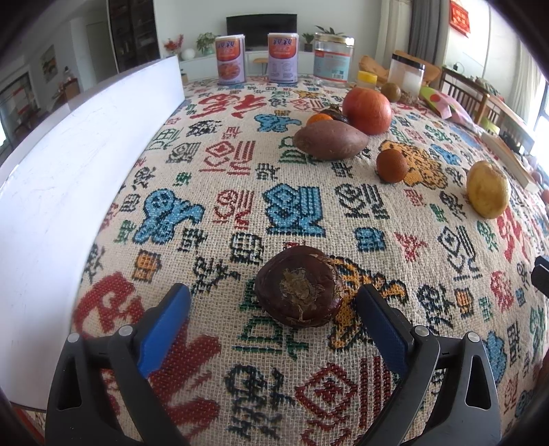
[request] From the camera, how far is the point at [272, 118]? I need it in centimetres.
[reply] 25.6cm
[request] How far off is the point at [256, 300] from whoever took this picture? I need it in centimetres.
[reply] 11.3cm
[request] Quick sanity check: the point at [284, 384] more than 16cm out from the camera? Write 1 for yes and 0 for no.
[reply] 0
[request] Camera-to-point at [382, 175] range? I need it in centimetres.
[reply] 16.9cm
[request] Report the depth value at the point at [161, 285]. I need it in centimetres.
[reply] 11.7cm
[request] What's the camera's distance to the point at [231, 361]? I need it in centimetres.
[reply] 9.2cm
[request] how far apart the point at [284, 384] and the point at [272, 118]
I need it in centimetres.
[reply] 28.1cm
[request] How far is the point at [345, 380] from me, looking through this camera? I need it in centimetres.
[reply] 8.3cm
